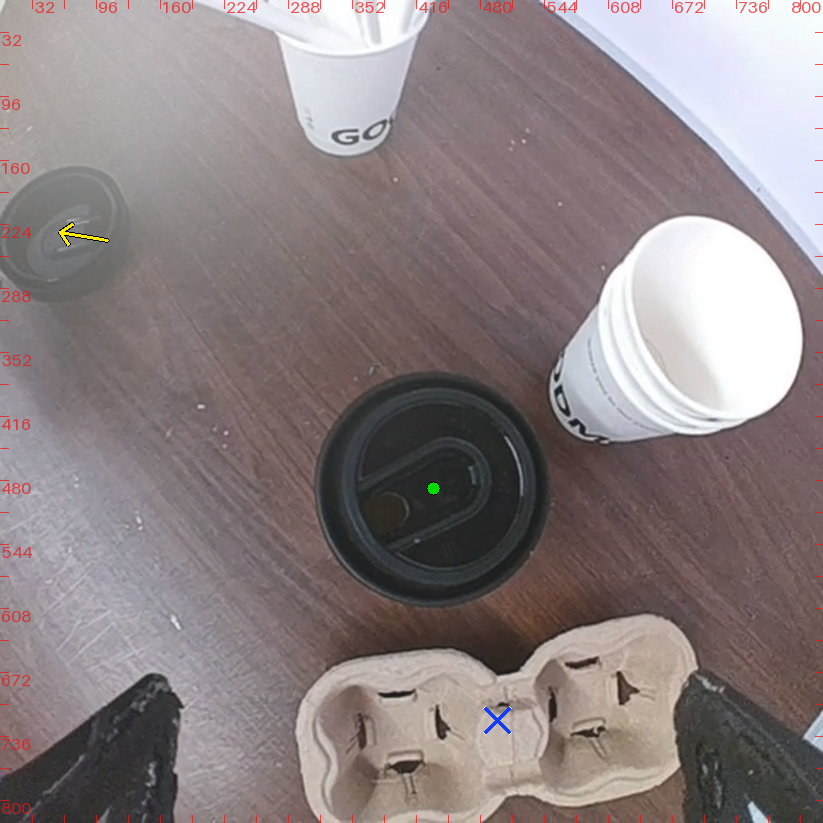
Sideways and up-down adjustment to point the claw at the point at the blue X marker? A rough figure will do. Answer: 4 cm to the right; 16 cm down.
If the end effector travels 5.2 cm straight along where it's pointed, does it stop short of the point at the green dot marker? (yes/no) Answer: Yes.
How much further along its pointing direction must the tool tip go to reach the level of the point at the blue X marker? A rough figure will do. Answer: 11 cm.
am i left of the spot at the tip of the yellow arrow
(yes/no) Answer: No.
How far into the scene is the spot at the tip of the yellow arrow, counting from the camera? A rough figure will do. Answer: 31 cm.
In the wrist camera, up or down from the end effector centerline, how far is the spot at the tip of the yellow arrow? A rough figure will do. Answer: 6 cm up.
